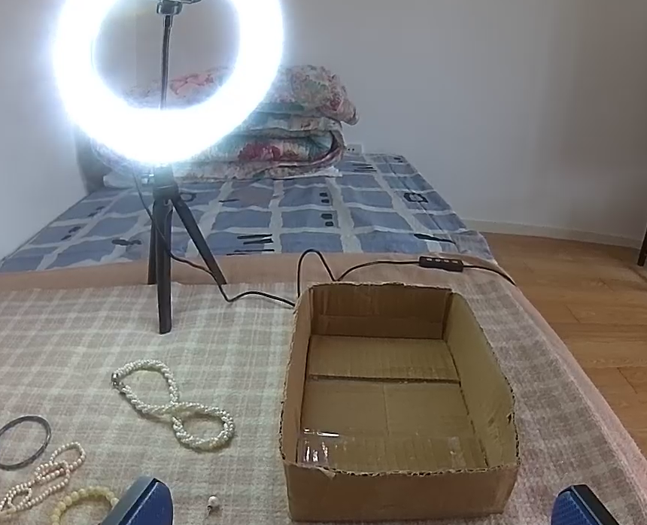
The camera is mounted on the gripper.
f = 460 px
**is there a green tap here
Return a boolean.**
false

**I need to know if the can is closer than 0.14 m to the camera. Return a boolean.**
not in view

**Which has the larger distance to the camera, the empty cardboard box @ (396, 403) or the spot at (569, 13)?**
spot at (569, 13)

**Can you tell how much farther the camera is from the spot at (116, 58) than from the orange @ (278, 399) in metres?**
not found

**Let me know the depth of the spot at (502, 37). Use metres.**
1.573

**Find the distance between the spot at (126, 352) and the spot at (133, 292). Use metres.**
0.155

